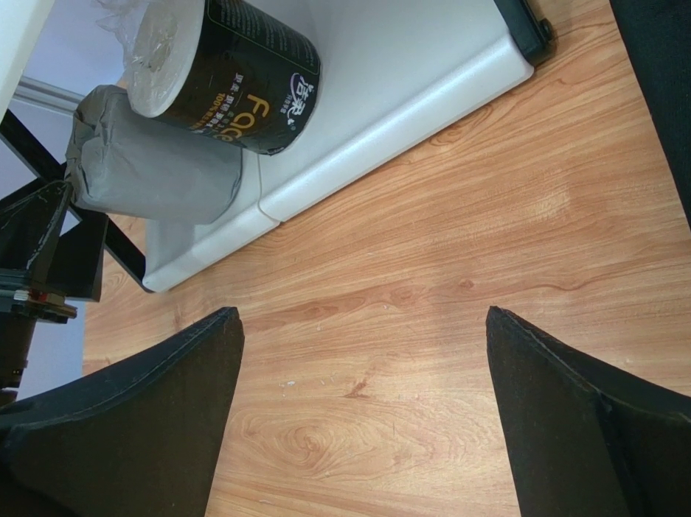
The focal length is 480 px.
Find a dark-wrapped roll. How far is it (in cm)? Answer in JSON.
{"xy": [241, 77], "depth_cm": 31.5}
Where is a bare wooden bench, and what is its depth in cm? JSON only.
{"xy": [429, 364], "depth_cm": 29.4}
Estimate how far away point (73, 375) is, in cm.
74.8
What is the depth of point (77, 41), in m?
0.713
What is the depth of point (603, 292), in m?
0.229
